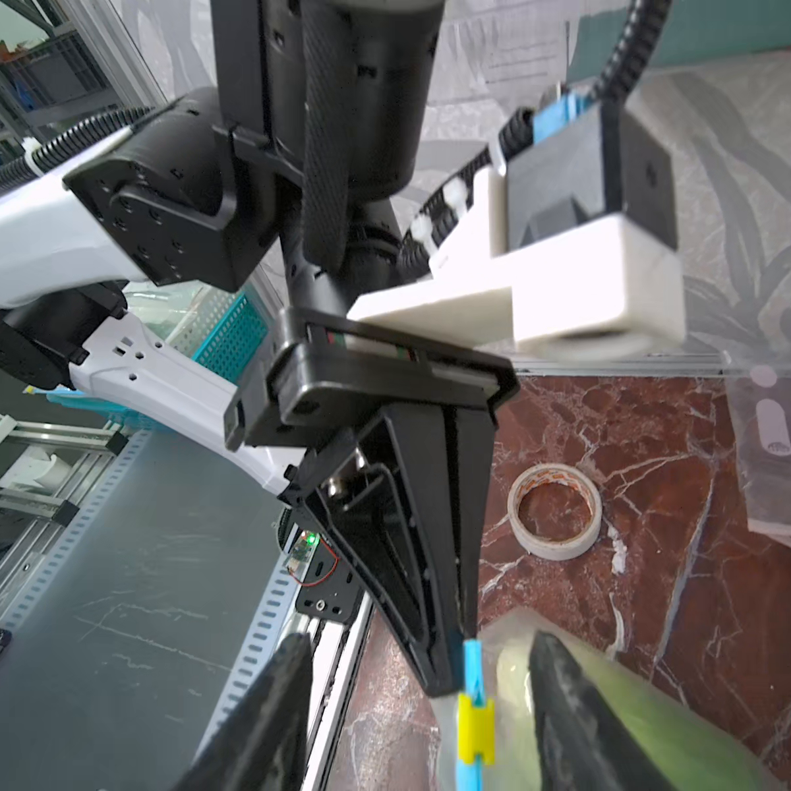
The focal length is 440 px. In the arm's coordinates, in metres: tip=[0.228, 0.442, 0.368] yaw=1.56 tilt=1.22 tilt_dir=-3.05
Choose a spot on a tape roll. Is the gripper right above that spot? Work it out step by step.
Tape roll: pixel (547, 473)
Going straight down, the gripper lands at: (456, 697)
Gap right in the image ≈ 0.059 m
Gap up in the image ≈ 0.251 m
Image right, in the arm's axes = (cos(yaw), sin(yaw)) = (cos(1.56), sin(1.56)) = (0.011, 1.000)
Image up, in the arm's axes = (-sin(yaw), cos(yaw)) = (-1.000, 0.011)
Move = gap right × image right + gap up × image up = 0.059 × (0.011, 1.000) + 0.251 × (-1.000, 0.011) = (-0.250, 0.062) m
New position = tip + move = (0.228, 0.442) + (-0.250, 0.062) = (-0.022, 0.504) m
Length of the move = √((-0.250)² + 0.062²) = 0.258 m
Lined up (within 0.02 m)? 0.258 ≥ 0.02, so no
